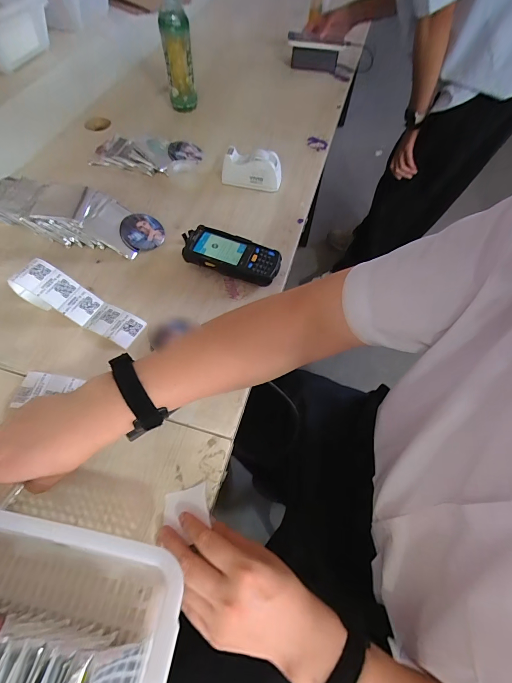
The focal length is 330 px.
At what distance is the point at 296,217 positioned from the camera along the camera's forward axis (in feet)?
2.092

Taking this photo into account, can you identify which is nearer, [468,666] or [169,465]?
[468,666]

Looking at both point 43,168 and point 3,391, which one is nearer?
point 3,391

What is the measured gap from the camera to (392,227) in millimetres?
1194

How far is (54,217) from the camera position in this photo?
0.547 meters

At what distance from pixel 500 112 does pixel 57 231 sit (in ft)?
3.638

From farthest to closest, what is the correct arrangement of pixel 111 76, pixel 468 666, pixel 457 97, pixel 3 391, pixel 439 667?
pixel 111 76, pixel 457 97, pixel 3 391, pixel 439 667, pixel 468 666

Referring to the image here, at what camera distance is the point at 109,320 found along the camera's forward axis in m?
0.494

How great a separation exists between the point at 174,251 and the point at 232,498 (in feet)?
2.575

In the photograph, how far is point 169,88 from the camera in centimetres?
81.7

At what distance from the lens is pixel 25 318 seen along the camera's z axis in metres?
0.505

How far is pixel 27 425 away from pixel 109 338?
0.604 feet

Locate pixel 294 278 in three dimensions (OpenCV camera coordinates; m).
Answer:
(0.175, -0.285, 1.503)

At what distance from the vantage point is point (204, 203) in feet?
2.134

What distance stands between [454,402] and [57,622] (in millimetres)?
424

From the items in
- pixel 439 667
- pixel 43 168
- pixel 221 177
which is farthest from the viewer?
pixel 43 168

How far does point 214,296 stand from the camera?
523mm

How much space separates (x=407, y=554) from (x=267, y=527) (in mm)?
746

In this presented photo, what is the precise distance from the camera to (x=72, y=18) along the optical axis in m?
1.025

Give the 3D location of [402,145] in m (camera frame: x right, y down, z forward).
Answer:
(0.447, -0.596, 1.010)

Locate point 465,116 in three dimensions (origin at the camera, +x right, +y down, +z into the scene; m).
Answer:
(0.568, -0.611, 0.901)

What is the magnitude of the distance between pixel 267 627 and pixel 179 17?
3.322ft

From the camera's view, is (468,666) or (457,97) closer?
(468,666)
